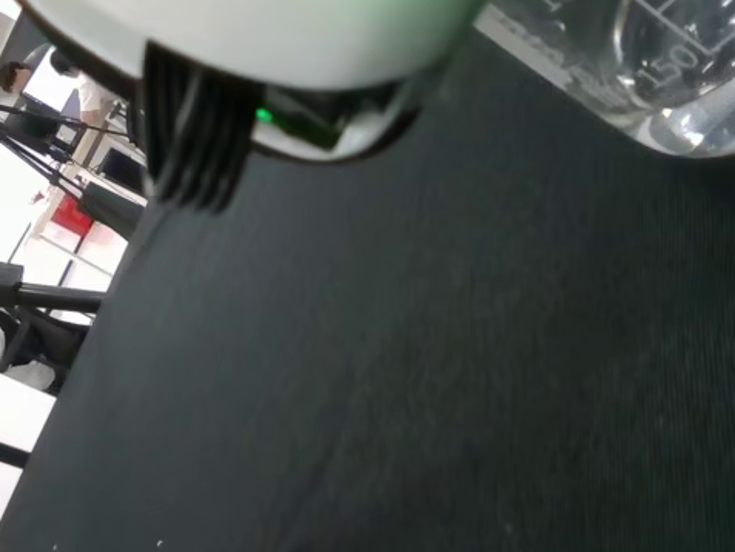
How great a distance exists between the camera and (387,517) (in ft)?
0.537

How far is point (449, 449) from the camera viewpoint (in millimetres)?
157

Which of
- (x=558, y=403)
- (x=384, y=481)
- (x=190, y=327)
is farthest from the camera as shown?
(x=190, y=327)

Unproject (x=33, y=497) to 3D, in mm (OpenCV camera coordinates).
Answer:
(-188, 125, 525)

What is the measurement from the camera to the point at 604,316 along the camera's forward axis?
0.139 meters

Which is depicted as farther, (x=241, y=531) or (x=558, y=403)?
(x=241, y=531)

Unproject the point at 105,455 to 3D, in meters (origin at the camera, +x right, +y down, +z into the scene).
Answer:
(-0.114, 0.078, 0.405)

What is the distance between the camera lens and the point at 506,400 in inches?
5.92

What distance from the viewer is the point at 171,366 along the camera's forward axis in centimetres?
37.8

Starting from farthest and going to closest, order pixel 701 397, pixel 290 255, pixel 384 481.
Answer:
pixel 290 255, pixel 384 481, pixel 701 397

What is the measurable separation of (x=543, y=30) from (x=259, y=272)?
233mm

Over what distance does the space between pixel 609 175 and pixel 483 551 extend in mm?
65

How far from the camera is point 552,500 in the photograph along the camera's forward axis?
12.8cm

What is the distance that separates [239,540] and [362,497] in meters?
0.055

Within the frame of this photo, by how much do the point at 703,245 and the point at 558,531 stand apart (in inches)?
1.68

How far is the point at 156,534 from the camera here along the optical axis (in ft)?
0.916

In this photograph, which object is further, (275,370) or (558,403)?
(275,370)

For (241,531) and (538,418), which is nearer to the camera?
(538,418)

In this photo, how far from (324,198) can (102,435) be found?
197 mm

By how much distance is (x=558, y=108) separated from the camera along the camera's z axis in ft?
0.617

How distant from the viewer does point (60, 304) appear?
0.760 m

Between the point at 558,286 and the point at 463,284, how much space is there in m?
0.033

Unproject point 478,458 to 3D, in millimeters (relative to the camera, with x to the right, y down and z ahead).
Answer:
(18, 29, 148)
